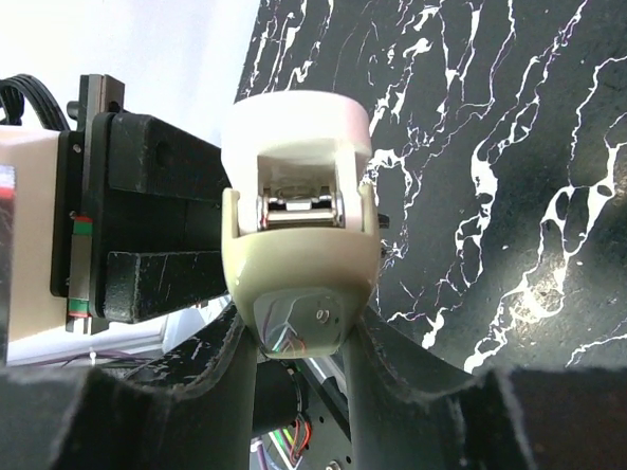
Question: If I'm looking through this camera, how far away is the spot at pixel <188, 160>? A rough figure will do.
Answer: About 13 cm.

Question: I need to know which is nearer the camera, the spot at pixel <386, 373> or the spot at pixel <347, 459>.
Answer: The spot at pixel <386, 373>.

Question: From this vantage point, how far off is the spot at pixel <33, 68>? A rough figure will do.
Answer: About 40 cm.

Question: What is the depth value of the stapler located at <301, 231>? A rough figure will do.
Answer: About 9 cm.

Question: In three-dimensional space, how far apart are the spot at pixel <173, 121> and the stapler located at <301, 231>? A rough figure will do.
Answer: About 47 cm.

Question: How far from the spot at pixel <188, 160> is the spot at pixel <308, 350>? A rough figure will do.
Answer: About 7 cm.

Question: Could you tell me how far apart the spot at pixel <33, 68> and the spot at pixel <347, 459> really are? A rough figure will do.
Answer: About 47 cm.

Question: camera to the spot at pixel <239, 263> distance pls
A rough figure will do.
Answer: About 9 cm.

